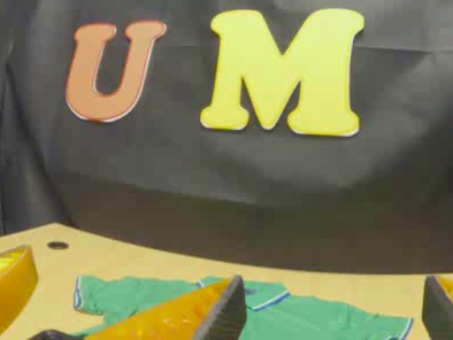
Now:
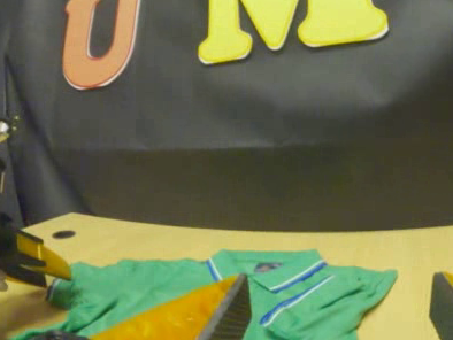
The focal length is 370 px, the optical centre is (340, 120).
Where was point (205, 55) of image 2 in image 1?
[206, 120]
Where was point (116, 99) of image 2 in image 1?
[118, 136]
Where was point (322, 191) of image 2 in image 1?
[286, 240]
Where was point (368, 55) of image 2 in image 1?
[339, 147]
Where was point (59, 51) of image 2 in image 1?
[64, 76]
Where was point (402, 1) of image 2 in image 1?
[373, 109]
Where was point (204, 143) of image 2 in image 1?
[197, 191]
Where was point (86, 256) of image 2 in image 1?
[88, 269]
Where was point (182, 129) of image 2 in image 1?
[179, 177]
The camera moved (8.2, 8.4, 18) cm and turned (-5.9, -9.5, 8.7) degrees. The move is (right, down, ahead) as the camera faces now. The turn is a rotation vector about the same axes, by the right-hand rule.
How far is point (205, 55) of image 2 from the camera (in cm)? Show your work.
Same point in image 1: (206, 120)
Lens distortion: too large to triangulate
Estimated depth ≈ 62.5 cm
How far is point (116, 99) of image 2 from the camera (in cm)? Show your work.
Same point in image 1: (118, 136)
Lens distortion: too large to triangulate
Estimated depth ≈ 66.6 cm
